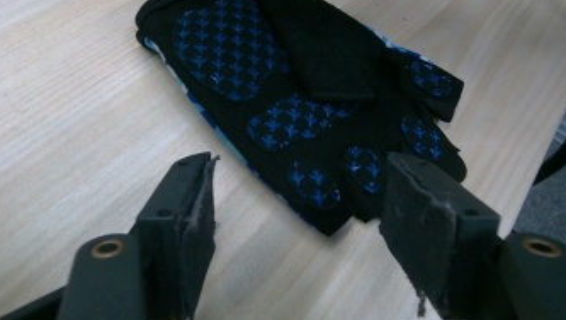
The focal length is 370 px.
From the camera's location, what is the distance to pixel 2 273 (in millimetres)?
97

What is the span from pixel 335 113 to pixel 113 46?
89 millimetres

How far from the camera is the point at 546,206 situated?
1.083 m

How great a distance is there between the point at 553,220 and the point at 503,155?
1.146m

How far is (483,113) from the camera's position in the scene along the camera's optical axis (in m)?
0.162

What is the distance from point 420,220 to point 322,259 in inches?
1.76

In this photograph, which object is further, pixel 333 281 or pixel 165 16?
pixel 165 16

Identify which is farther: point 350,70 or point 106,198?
point 350,70

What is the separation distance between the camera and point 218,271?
0.109 meters

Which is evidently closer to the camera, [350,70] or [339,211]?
[339,211]

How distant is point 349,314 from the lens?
0.363ft

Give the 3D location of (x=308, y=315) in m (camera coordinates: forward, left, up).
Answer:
(0.108, -0.007, -0.045)

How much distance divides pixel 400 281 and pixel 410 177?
0.049m

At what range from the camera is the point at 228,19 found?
141mm

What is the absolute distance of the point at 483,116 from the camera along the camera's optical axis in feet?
0.526

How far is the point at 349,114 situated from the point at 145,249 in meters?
0.089

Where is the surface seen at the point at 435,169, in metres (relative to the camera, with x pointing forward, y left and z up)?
(0.087, -0.036, -0.002)

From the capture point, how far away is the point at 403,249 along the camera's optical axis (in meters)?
0.087

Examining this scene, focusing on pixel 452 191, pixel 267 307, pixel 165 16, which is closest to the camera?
pixel 452 191

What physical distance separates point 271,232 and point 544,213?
1218 mm

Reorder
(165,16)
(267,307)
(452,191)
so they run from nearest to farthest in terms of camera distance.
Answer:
(452,191), (267,307), (165,16)

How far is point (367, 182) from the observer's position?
0.124 meters

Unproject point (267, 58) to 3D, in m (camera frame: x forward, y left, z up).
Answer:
(0.136, 0.006, 0.038)
